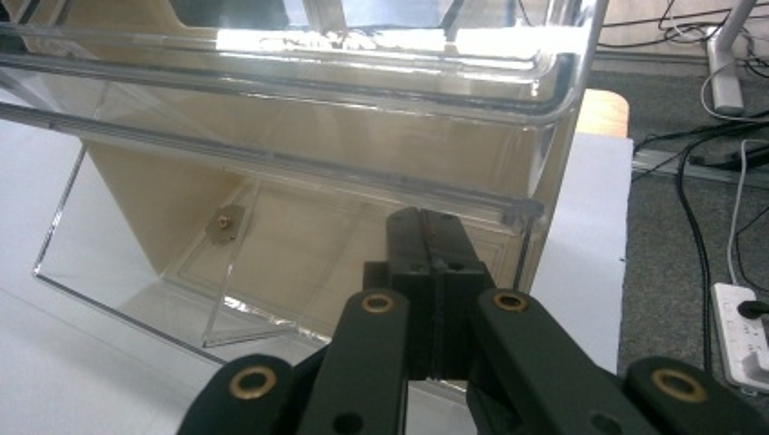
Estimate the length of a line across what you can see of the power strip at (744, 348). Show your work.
Physical size ~ 22.8 cm
Edges: (734, 287), (751, 389)
Size in pixels = sqrt((751 - 734)**2 + (389 - 287)**2) = 103 px
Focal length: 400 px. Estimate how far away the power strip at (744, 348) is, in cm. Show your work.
Distance = focal length * physical size / size in pixels = 400 * 22.8 / 103 = 88.5 cm
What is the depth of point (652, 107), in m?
1.38
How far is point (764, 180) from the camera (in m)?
1.10
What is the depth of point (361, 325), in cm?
6.8
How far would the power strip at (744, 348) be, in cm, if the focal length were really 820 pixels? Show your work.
Distance = focal length * physical size / size in pixels = 820 * 22.8 / 103 = 181.5 cm
